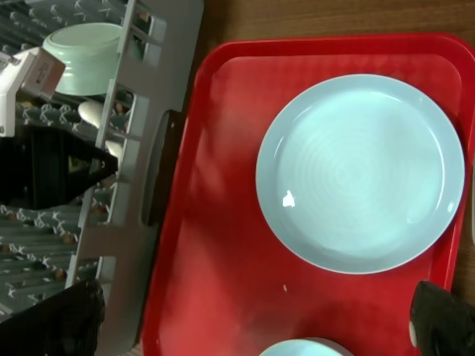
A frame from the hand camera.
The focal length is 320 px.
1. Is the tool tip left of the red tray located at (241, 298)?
no
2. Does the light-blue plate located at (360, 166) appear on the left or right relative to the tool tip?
right
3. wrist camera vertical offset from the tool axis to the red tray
down 18.9cm
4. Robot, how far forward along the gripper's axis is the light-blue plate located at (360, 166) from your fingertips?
21.2cm
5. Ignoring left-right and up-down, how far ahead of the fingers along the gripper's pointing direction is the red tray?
18.6cm
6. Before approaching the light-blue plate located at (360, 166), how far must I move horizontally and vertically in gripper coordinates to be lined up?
right 9.7cm / down 4.7cm
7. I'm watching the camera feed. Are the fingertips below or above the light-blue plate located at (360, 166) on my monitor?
below
